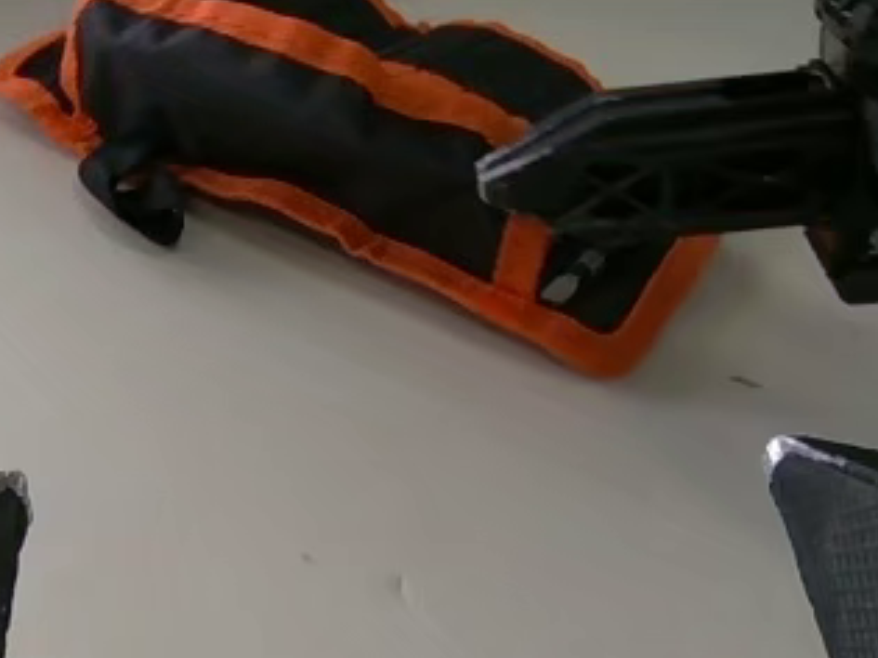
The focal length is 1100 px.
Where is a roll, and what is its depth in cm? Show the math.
Position in the image: (296, 110)
Endpoints: (81, 3), (672, 311)
Span in pixels = sqrt((672 - 81)^2 + (311 - 3)^2) = 666 px
Real span ≈ 17.5 cm
Distance = focal length * real span / span in pixels = 1100 * 17.5 / 666 = 28.9 cm
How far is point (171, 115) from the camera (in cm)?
28.8
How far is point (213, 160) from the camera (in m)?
0.291
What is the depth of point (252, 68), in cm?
27.5
